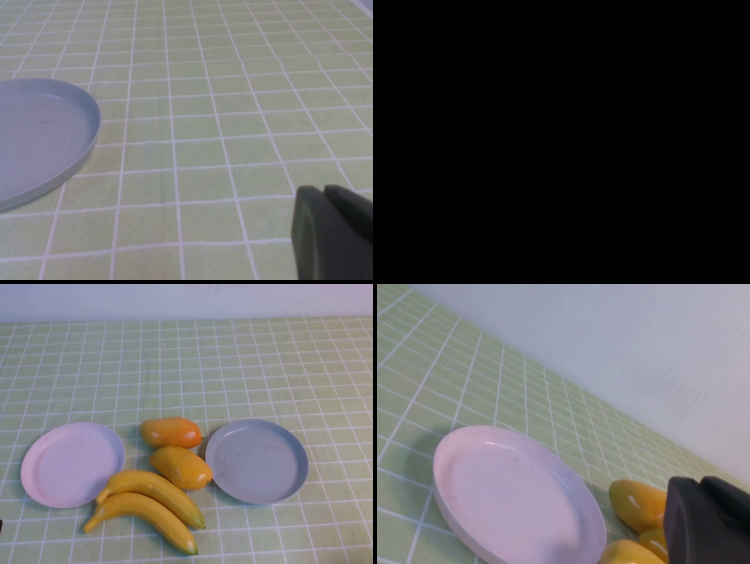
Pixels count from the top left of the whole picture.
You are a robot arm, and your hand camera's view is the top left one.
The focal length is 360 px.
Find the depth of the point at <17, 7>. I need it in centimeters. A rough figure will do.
62

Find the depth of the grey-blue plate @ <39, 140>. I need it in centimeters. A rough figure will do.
36

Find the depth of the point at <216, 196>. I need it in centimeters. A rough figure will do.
31

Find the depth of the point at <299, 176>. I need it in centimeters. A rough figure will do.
32

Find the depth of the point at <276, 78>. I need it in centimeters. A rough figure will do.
44

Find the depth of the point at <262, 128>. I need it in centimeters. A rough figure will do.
37

